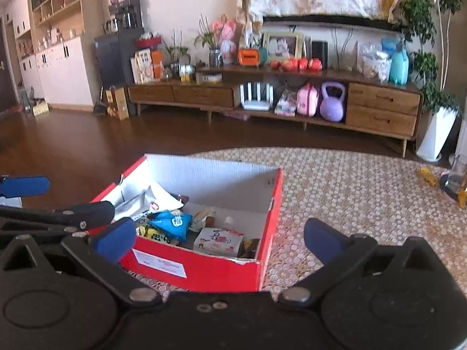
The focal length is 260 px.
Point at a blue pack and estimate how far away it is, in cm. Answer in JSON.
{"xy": [173, 223], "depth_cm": 39.5}
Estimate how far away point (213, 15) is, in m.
2.009
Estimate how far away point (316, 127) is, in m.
1.941
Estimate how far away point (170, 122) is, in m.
2.345
